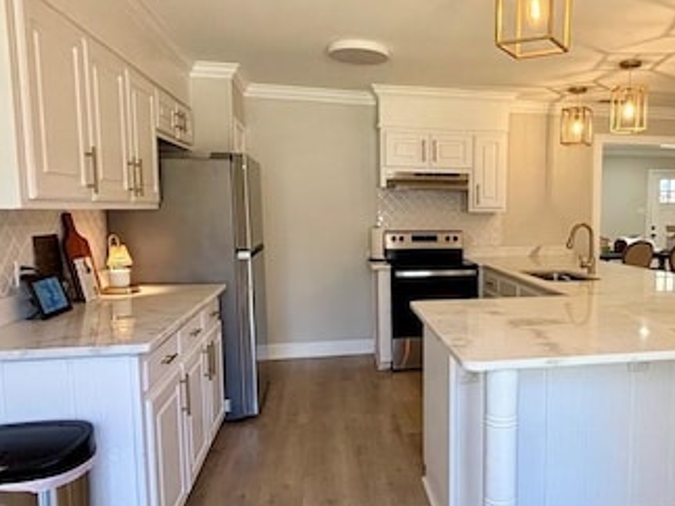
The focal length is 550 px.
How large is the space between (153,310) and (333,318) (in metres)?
2.57

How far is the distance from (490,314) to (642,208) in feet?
27.2

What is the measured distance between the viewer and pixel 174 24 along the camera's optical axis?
335cm

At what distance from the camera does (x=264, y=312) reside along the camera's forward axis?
457 cm

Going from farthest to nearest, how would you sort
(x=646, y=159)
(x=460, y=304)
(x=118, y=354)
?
(x=646, y=159) → (x=460, y=304) → (x=118, y=354)

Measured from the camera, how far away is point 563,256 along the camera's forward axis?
15.9ft

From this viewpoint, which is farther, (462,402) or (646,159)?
(646,159)

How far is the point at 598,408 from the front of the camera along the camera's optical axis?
209cm

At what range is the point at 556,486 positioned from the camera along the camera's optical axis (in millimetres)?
2129

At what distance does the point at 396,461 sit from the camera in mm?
2905

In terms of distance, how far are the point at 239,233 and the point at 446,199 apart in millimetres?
2169

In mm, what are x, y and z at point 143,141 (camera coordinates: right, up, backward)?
(-935, 567, -3148)

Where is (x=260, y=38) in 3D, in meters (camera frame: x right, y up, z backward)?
(-0.41, 1.28, -3.54)

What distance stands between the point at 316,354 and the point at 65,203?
10.3ft

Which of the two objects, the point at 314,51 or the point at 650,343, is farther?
the point at 314,51

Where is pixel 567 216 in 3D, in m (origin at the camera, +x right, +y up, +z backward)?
(2.28, 0.36, -5.11)

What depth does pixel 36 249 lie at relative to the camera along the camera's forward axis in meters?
2.77

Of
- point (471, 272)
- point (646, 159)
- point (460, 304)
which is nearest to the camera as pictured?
point (460, 304)

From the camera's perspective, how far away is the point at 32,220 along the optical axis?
2.77 m

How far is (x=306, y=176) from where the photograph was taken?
4.99 metres

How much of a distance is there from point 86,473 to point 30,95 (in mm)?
1203

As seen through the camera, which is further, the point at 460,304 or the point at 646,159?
the point at 646,159

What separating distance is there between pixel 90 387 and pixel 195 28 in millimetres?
2185
